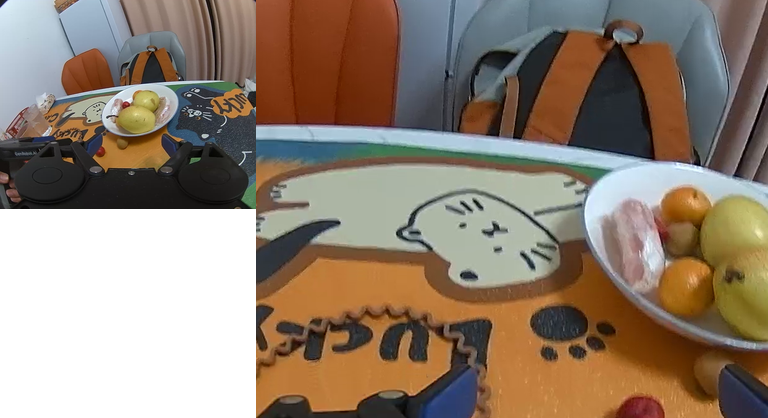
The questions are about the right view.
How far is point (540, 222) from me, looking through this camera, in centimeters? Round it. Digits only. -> 38
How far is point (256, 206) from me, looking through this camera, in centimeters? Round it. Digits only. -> 36
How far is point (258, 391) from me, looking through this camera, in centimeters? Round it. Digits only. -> 23
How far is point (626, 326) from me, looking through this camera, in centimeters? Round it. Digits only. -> 29
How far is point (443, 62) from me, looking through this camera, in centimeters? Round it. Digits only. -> 104
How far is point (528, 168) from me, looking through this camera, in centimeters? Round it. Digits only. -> 44
